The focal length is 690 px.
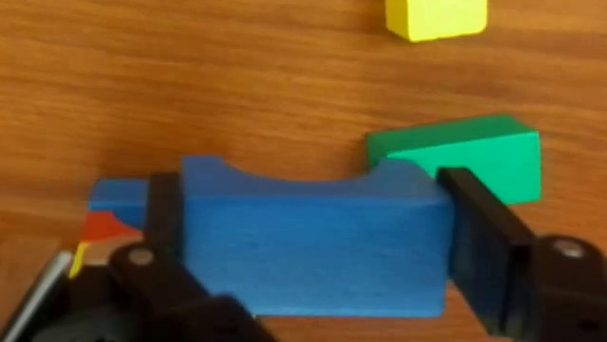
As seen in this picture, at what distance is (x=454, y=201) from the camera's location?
0.529 feet

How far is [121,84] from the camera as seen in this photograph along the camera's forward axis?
0.28 meters

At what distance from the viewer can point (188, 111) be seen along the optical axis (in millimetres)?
289

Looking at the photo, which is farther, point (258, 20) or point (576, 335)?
point (258, 20)

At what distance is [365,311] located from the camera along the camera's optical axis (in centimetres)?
16.5

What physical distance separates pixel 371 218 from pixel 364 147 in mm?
150

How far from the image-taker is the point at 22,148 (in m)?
0.28

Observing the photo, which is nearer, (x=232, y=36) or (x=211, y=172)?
(x=211, y=172)

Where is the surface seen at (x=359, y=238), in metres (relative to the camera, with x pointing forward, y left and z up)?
(0.159, -0.012, -0.015)

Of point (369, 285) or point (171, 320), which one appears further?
point (369, 285)

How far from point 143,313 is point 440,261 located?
8.0 centimetres

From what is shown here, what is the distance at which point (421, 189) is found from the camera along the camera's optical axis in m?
0.17

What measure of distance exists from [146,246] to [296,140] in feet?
0.60

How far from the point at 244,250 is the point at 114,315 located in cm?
4.9

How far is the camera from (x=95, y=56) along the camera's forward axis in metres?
0.28

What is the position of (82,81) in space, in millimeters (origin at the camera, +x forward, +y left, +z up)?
(278, 92, 37)

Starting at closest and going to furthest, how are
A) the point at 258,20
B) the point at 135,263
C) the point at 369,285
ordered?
the point at 135,263 < the point at 369,285 < the point at 258,20

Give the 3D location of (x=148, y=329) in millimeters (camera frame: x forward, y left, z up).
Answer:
(103, 23, -24)

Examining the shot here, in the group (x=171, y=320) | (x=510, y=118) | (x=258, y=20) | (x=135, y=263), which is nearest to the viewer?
(x=171, y=320)

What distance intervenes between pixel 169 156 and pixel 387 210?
15.7 cm

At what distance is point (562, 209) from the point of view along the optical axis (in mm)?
331

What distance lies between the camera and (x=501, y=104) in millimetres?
309

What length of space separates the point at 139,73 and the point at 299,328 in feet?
0.46
